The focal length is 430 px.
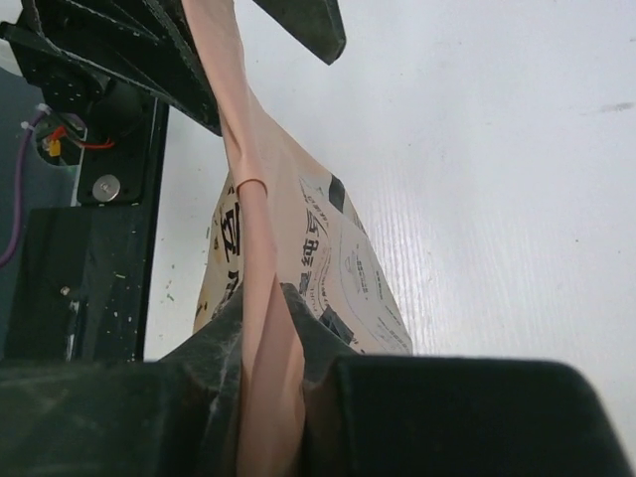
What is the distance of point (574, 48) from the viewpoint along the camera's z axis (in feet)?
1.406

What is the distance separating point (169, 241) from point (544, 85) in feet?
1.248

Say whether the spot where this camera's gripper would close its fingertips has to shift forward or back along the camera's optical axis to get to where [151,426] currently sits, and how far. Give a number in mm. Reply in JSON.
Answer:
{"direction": "back", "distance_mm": 114}

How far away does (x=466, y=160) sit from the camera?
400 millimetres

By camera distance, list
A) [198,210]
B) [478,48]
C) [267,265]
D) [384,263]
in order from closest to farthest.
[267,265]
[384,263]
[198,210]
[478,48]

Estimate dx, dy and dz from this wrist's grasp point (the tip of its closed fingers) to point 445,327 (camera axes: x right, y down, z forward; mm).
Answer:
(119, 54, 208)

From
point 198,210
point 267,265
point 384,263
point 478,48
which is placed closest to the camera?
point 267,265

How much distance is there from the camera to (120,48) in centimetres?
15.5

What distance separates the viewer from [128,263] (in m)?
0.392

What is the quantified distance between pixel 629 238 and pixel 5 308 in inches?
21.89

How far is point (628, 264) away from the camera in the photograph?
36.2cm

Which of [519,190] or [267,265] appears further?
[519,190]

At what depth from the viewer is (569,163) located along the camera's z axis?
0.392 metres

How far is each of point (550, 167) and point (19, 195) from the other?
51.6 cm

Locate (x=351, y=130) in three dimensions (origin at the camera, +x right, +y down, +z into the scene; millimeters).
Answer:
(31, -104, 419)

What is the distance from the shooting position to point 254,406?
0.075 metres

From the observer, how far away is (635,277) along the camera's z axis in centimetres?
35.8

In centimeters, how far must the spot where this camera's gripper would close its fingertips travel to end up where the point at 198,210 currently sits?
27.9

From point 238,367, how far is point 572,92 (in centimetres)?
44.4

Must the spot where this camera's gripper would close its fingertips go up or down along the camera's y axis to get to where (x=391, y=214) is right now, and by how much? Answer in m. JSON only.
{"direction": "up", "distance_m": 0.039}

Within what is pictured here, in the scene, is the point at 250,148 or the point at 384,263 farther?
the point at 384,263

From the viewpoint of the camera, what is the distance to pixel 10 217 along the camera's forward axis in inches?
16.37

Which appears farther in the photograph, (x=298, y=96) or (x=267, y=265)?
(x=298, y=96)

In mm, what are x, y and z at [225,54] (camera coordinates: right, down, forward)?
(-28, -55, 124)

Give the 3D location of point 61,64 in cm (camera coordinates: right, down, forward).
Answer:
(-19.8, -13.5, 31.0)

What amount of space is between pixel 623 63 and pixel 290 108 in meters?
0.309

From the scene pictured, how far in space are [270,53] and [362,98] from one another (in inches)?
4.53
